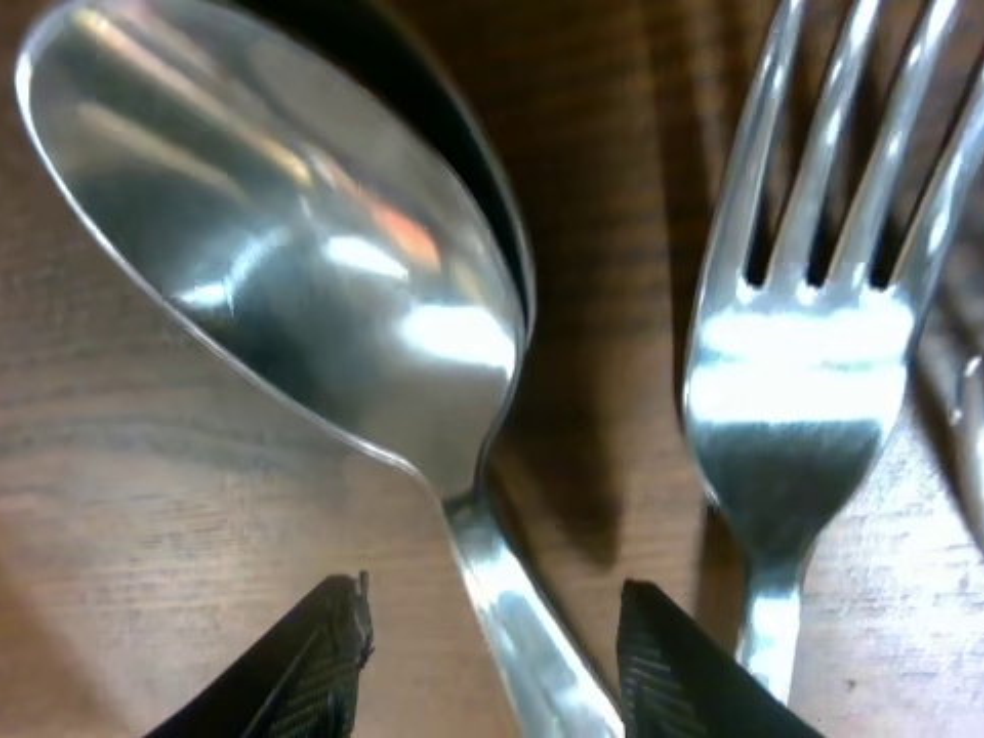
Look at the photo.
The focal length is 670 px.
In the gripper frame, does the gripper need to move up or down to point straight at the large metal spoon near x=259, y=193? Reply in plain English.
In the gripper's frame, the vertical direction toward the large metal spoon near x=259, y=193 is up.

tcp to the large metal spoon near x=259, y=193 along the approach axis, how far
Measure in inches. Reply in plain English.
Along where the gripper points, the separation between its tips and the large metal spoon near x=259, y=193 is 0.3in.

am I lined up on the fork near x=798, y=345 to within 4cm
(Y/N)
N

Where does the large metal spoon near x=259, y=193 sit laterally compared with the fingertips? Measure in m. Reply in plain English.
Measured left/right from the fingertips, the large metal spoon near x=259, y=193 sits 0.026m left.

